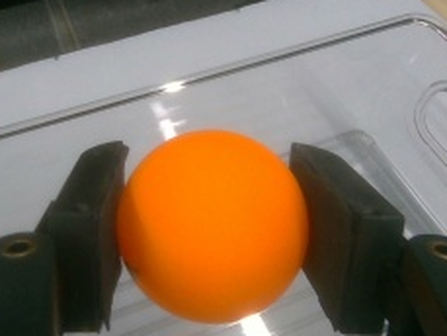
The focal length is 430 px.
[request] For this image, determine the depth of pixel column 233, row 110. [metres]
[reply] 0.232 metres
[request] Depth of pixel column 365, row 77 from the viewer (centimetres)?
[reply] 19.9 centimetres
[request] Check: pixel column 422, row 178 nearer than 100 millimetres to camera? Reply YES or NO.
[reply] NO
